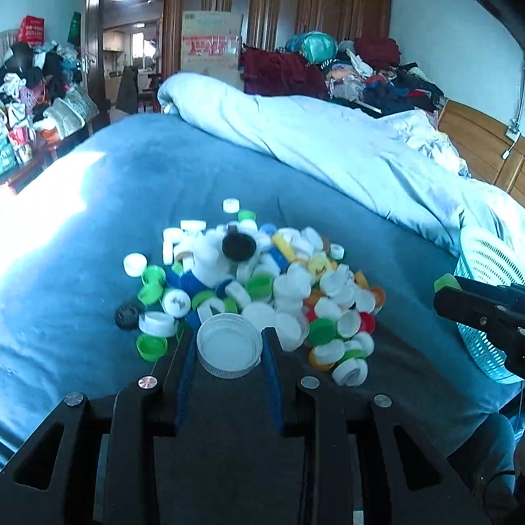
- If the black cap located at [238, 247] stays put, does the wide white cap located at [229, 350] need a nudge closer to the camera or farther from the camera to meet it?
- Farther.
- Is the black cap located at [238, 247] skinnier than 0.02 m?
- No.
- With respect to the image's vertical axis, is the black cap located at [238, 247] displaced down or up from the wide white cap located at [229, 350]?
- Up.
